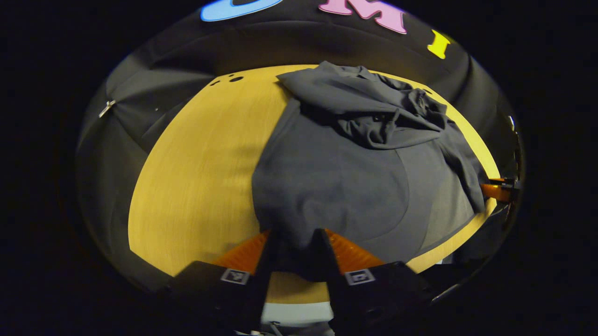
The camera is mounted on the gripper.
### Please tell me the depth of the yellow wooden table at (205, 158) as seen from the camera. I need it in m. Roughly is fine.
0.20 m

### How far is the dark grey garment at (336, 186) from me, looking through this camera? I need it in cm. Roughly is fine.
16 cm

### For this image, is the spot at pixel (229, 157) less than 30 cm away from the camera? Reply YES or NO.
YES

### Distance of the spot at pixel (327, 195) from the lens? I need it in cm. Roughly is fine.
16 cm

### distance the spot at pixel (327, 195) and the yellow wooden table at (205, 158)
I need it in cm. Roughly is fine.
19 cm

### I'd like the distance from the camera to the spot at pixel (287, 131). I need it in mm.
215 mm

